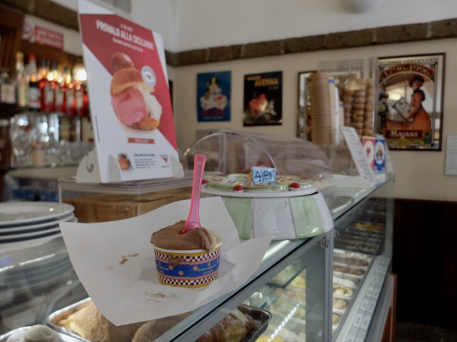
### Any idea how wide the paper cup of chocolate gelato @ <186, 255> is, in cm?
That'd be about 7.4cm.

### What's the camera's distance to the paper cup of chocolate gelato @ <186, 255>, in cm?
55.3cm from the camera.

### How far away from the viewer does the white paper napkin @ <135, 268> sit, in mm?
Estimated at 578mm.

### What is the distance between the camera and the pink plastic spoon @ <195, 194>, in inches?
I'd estimate 23.4in.

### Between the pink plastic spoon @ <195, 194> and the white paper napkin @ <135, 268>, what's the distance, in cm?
~10.2cm

